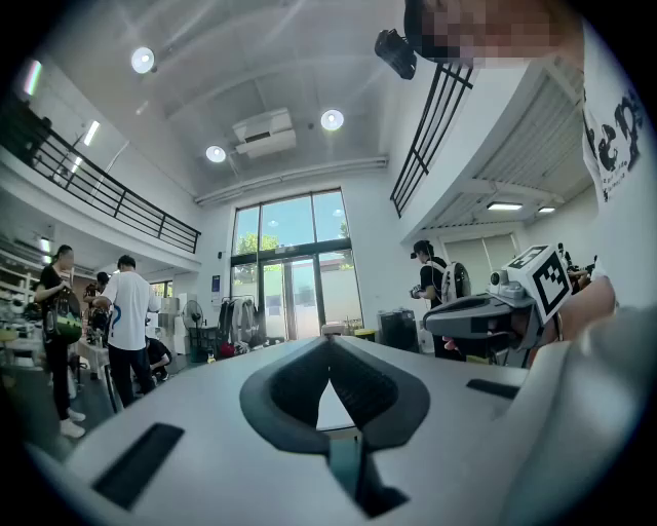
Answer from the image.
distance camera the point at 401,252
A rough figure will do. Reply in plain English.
The depth of the point at 401,252 is 456 centimeters.
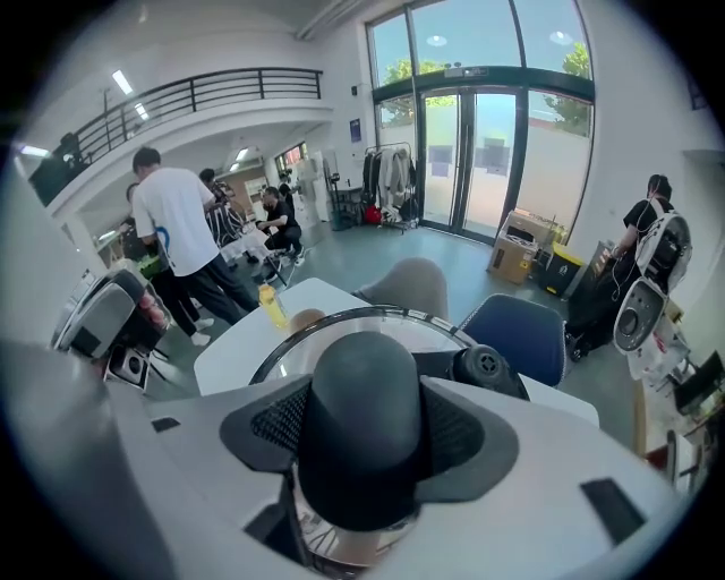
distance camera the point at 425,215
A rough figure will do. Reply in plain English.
The depth of the point at 425,215 is 376 centimeters.
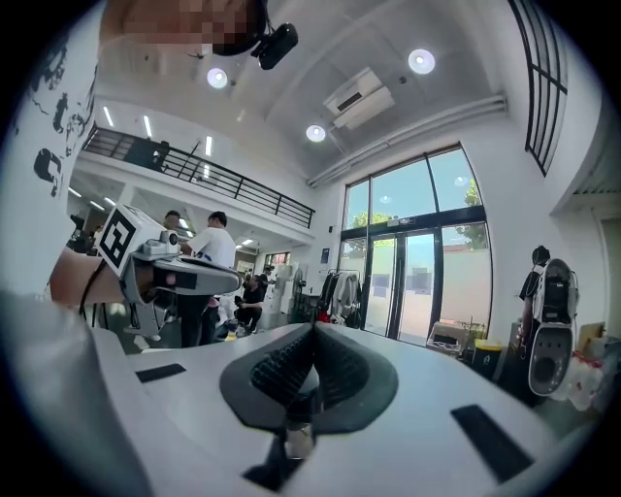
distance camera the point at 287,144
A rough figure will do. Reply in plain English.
The depth of the point at 287,144 is 552 centimeters.
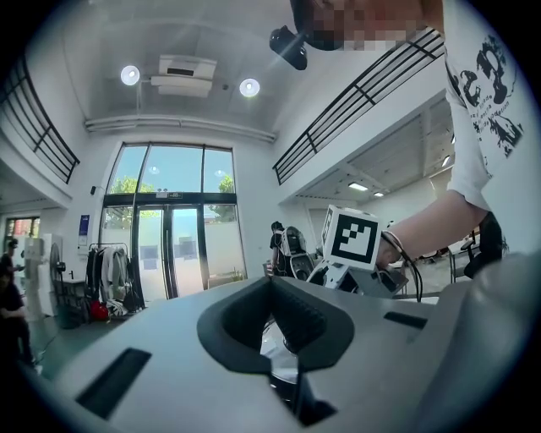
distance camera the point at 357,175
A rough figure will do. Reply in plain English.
The depth of the point at 357,175 is 361 centimeters.
